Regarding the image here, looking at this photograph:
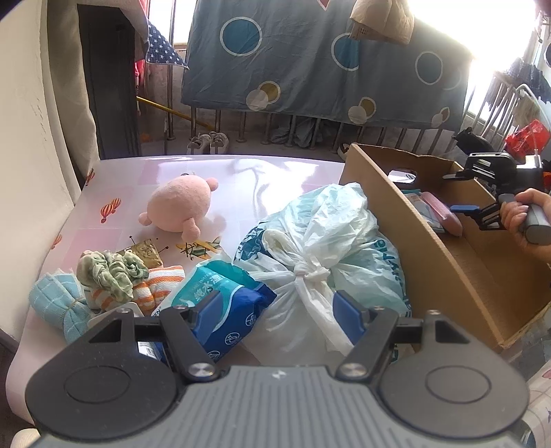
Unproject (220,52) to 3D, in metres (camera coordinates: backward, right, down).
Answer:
(-1.046, -0.293, -0.935)

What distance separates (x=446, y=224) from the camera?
0.42 meters

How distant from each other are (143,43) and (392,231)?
2.354 feet

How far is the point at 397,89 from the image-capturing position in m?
1.22

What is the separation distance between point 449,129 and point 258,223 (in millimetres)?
1745

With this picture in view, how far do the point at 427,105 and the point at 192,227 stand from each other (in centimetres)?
163.1

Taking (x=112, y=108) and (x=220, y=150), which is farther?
(x=220, y=150)

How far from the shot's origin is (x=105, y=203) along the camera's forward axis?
402 millimetres

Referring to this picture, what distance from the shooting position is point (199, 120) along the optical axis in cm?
139.5

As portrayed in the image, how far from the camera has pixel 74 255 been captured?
1.034ft

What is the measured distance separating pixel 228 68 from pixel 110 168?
0.98m

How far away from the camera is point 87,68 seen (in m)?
0.37

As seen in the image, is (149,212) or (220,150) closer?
(149,212)

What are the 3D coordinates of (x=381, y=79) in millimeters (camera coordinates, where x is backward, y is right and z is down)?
(-1180, 587, -889)

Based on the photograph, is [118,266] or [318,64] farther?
[318,64]

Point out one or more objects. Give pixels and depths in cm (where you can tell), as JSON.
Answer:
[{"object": "orange-striped towel", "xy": [155, 293], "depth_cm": 26.1}, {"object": "blue wipes pack", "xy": [220, 293]}, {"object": "pink tablecloth", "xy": [275, 172], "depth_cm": 51.9}, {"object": "box", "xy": [395, 220], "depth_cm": 31.0}, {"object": "green scrunchie", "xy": [110, 268], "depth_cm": 22.6}, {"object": "knotted white plastic bag", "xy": [327, 234], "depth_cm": 25.8}]

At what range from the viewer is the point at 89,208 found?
0.39 m

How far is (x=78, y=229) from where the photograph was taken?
354 millimetres
